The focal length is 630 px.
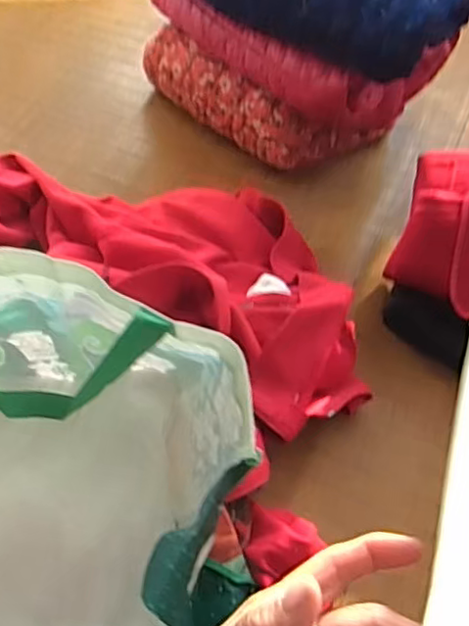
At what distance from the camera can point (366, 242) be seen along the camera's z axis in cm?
92.9

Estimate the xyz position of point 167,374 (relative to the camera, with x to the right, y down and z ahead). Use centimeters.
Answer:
(-6.0, 5.6, 55.5)

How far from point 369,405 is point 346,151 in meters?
0.46

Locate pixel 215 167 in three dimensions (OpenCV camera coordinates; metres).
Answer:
(-0.034, -0.219, 1.002)

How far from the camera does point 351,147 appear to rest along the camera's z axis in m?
1.04

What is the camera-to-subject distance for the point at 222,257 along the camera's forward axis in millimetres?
822

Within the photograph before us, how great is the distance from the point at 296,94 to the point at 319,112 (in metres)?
0.04

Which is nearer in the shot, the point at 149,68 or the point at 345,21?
the point at 345,21

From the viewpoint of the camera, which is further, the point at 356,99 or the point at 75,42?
the point at 75,42

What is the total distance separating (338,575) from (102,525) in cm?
25.2

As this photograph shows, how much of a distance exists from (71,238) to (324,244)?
35.2 cm

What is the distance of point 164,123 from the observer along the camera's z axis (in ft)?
3.47

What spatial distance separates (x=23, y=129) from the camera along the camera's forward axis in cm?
101.2

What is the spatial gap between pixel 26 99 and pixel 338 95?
519 millimetres

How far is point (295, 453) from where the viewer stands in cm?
70.6

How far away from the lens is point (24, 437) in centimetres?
51.7

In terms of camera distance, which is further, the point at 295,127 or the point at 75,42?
the point at 75,42

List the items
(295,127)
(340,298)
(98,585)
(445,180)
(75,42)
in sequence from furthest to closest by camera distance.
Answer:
(75,42) → (295,127) → (445,180) → (340,298) → (98,585)

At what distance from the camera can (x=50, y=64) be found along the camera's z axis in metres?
1.11

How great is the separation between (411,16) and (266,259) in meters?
0.30

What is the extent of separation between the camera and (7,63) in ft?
3.64

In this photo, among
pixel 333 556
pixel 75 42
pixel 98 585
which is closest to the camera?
pixel 333 556

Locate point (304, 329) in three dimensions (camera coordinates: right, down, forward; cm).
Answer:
(7.1, 2.1, 69.6)
